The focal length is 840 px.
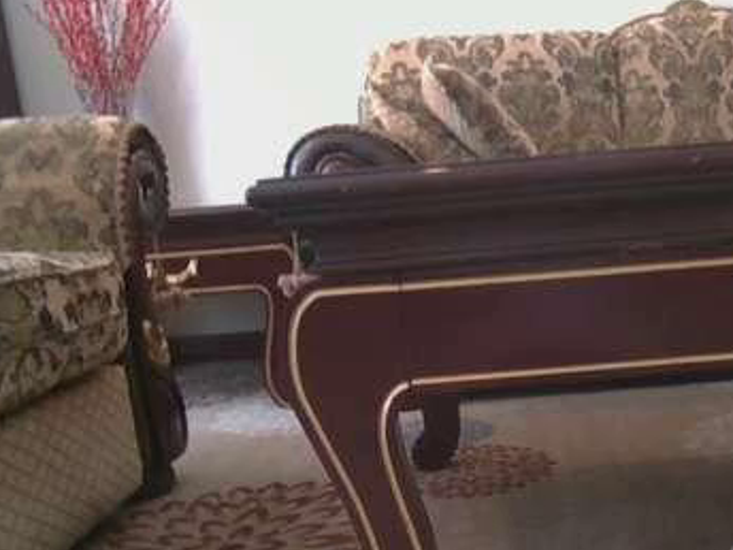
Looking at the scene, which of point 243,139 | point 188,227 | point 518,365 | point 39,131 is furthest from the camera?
point 243,139

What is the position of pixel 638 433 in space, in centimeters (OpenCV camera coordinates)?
(52.9, 30.8, 156.7)

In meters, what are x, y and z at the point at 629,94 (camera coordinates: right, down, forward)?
(0.774, -0.531, 2.456)

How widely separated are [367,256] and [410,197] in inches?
2.82

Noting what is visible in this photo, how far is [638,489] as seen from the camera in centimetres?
127.7

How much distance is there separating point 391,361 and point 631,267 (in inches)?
9.49

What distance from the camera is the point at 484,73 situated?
8.152 ft

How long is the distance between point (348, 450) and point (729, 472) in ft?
2.624

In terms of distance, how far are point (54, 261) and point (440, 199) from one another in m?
0.660

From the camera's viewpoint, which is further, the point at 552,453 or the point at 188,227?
the point at 188,227

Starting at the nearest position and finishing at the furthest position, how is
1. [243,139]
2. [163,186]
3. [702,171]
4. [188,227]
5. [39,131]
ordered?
1. [702,171]
2. [39,131]
3. [163,186]
4. [188,227]
5. [243,139]

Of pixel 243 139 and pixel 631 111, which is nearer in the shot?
pixel 631 111

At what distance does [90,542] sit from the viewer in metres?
1.339

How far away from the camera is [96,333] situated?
4.065 ft

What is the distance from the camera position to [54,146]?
4.850 ft

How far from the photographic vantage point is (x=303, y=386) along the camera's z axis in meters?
0.809

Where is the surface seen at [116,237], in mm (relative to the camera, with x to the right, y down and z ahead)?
(-391, -54, 1424)

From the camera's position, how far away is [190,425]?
205.7 centimetres

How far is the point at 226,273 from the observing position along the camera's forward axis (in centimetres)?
211.7

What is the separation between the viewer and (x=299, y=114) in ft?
9.403

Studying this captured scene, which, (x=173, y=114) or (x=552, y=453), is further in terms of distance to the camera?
(x=173, y=114)

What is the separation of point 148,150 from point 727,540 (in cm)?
118.0

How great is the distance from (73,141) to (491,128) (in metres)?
0.957
